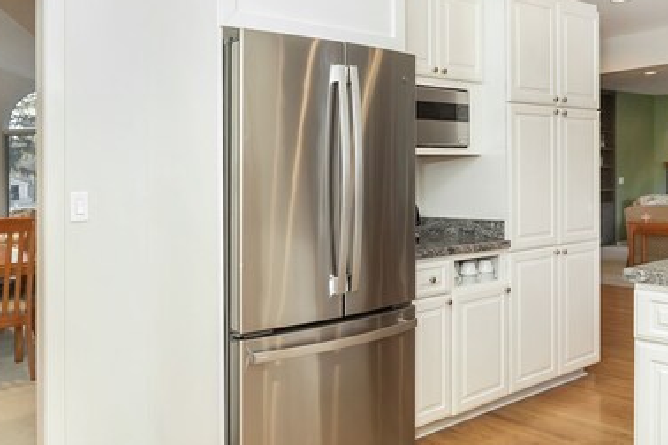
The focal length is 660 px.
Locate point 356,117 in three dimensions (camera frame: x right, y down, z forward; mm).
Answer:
(83, -414, 2598)

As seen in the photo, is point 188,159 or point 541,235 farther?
point 541,235

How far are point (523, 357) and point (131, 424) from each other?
216cm

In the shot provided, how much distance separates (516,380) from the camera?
3.71 metres

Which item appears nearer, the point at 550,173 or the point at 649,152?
the point at 550,173

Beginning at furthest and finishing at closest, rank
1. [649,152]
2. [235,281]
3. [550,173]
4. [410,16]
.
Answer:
[649,152] → [550,173] → [410,16] → [235,281]

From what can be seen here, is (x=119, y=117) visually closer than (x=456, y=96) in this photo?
Yes

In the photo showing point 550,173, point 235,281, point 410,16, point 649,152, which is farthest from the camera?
point 649,152

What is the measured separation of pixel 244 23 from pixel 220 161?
0.51 metres

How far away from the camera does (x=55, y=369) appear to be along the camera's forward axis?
8.45 ft

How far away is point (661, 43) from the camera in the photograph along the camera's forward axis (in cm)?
684

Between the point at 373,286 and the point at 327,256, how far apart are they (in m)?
0.29

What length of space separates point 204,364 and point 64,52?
1.35 metres

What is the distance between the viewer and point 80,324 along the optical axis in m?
2.63

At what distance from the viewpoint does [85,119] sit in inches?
103

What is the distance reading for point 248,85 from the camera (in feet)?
7.66

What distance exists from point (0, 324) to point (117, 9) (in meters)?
2.39

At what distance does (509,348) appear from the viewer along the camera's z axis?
3.66 metres

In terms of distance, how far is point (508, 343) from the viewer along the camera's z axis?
144 inches

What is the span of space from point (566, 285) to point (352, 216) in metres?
1.99

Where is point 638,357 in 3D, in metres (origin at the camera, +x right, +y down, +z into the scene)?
(1.02, 0.45, 2.31)

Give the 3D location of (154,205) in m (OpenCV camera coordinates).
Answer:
(-0.77, -0.07, 2.77)

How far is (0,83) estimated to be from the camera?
1028 centimetres
